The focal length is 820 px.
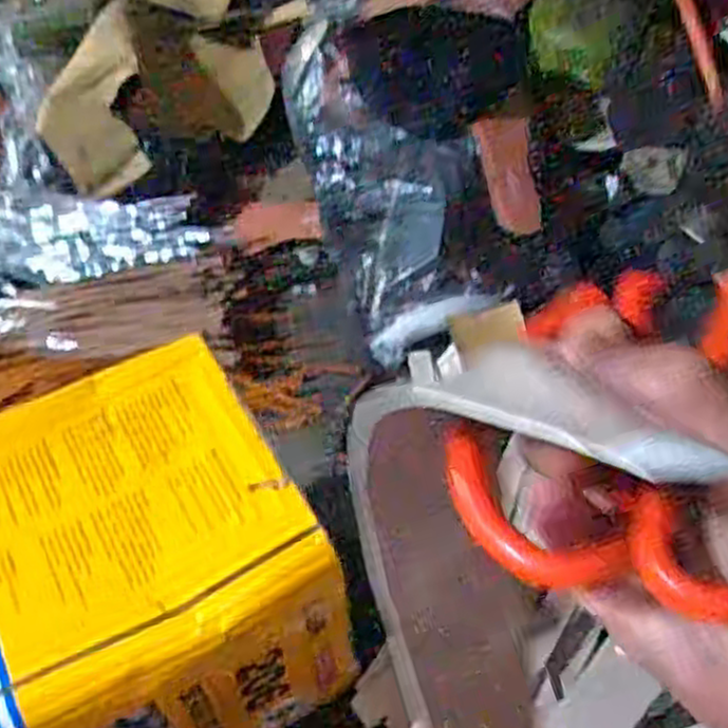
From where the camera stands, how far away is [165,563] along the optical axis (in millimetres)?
512

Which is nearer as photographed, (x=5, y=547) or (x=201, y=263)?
(x=5, y=547)

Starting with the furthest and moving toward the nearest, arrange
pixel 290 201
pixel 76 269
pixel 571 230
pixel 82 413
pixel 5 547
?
pixel 290 201 > pixel 76 269 > pixel 571 230 > pixel 82 413 > pixel 5 547

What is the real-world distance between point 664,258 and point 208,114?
0.656 m

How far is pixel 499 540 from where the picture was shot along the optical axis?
0.215m

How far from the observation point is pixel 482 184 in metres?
0.978

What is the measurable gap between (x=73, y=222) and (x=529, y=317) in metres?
0.579

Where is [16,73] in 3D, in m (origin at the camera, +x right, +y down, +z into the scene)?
(-0.421, -0.349, 1.034)

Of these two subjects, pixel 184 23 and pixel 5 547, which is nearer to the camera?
pixel 5 547

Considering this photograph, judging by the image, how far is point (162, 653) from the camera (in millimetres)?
476

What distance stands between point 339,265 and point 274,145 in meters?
0.245

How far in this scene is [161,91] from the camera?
1.148 metres

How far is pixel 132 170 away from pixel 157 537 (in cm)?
66.7

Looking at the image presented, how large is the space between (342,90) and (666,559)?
953mm

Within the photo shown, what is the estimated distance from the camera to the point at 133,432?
577 millimetres

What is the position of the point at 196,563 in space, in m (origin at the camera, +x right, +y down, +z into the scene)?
(-0.106, 0.126, 0.510)

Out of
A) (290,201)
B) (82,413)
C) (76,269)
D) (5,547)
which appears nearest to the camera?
(5,547)

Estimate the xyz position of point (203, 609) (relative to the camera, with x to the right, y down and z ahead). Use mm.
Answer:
(-97, 148, 485)

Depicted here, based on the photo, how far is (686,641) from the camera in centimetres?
21.4

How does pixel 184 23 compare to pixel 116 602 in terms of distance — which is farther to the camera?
pixel 184 23

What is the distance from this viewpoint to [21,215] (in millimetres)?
1070

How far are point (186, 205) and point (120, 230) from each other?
0.087 metres

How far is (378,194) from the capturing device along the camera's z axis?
1036mm
